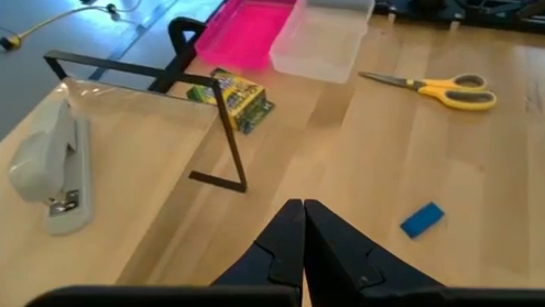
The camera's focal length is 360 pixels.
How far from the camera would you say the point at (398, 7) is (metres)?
It's roughly 0.641 m from the lens.
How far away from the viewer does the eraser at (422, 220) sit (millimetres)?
It's 405 mm away.
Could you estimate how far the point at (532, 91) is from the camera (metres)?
Roughly 0.517 m from the viewpoint.
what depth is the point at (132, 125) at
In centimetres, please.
The camera is 33.4 cm from the point at (132, 125).
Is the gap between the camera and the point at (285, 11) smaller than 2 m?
yes
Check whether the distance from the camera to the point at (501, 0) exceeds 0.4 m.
yes
